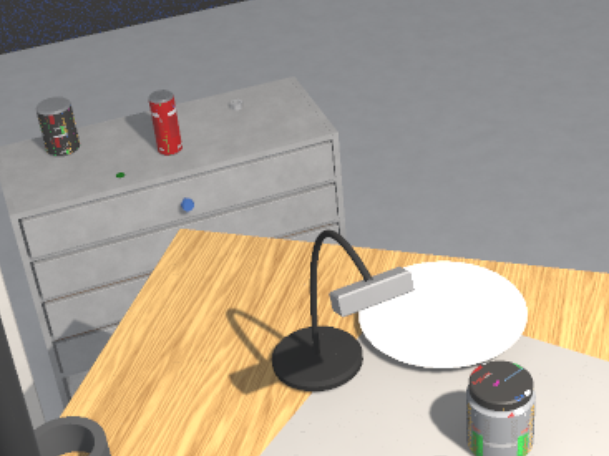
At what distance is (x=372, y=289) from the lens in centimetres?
126.1

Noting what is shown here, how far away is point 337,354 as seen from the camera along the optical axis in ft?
5.029

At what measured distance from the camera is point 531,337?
1.555 m

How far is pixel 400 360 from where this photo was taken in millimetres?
1514
